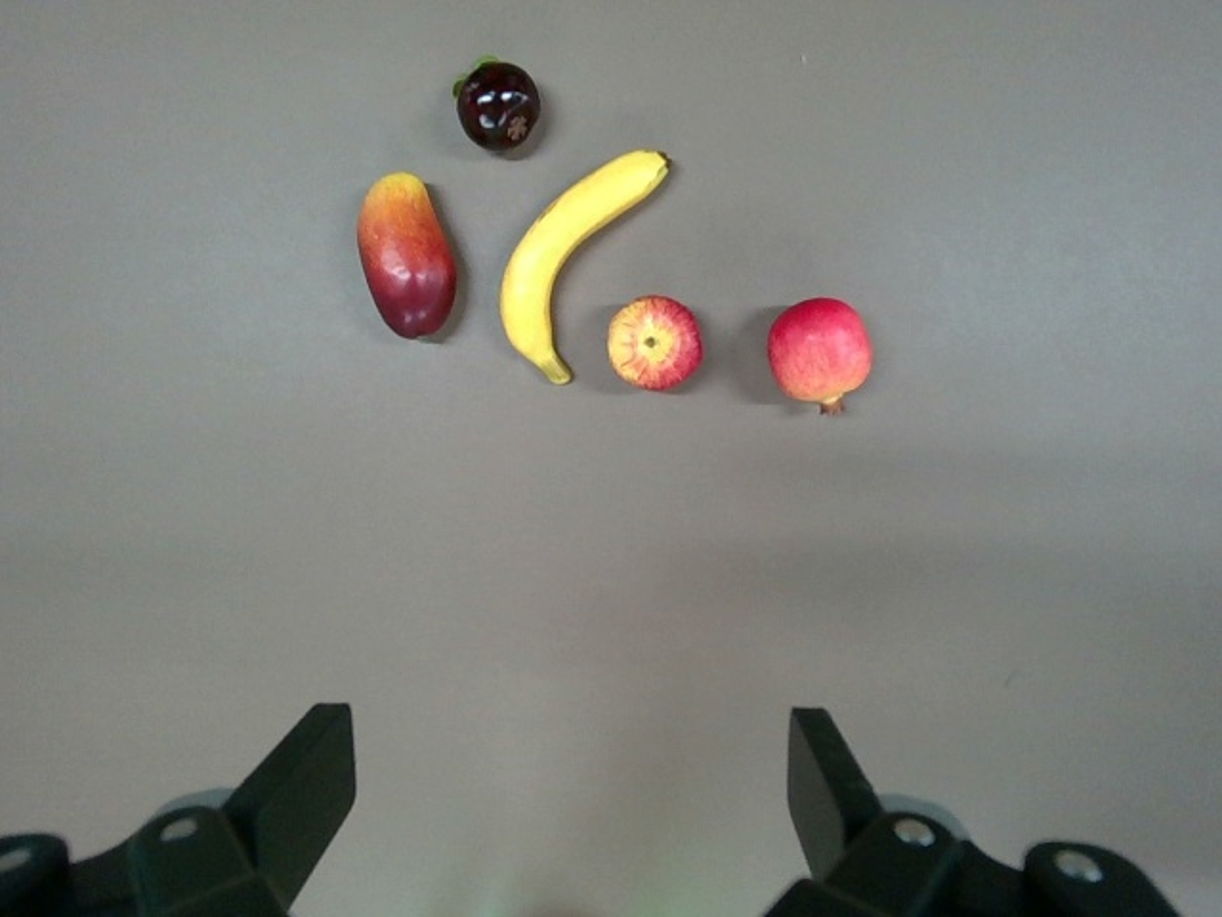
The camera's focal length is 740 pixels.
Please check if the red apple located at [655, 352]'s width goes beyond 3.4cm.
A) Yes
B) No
A)
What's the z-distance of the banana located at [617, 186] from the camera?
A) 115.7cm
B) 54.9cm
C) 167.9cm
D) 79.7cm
B)
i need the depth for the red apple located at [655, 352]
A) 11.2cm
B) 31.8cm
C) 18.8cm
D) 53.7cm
D)
